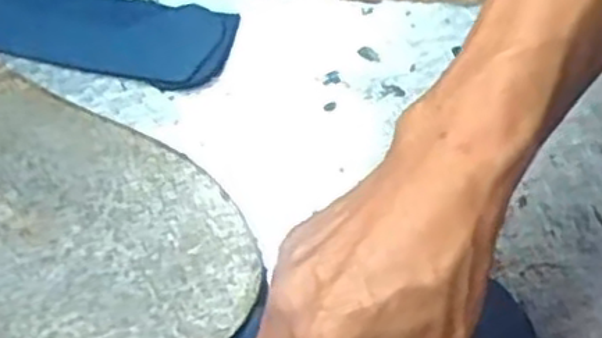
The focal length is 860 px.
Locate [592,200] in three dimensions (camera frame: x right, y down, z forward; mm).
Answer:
(148, 16, 431)

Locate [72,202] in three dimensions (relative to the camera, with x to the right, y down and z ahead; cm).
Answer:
(-12.2, 1.7, 47.7)

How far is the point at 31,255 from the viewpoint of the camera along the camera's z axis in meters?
0.459

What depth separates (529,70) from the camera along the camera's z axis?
12.49 inches

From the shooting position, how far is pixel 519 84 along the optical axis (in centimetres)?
31.8

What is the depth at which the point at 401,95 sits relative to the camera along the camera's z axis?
491 millimetres

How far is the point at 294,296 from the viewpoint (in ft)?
1.065

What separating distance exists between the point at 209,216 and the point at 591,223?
0.195 m

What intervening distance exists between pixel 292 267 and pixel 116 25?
280mm

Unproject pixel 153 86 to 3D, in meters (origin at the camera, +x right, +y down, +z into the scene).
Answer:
(-0.088, -0.050, 0.525)

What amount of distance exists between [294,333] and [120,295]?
146mm

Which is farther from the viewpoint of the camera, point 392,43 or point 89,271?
point 392,43

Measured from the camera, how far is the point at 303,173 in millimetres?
471

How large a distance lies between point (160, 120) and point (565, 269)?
243mm

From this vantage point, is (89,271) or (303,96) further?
(303,96)

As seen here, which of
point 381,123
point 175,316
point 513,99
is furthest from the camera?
point 381,123

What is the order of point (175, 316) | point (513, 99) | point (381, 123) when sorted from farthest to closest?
point (381, 123) → point (175, 316) → point (513, 99)

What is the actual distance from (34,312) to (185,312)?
0.076 m

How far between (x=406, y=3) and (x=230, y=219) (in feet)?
0.589

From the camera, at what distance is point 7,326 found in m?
0.434

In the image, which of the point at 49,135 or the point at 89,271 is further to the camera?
the point at 49,135

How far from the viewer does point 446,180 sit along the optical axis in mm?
321

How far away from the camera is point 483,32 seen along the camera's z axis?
13.29 inches
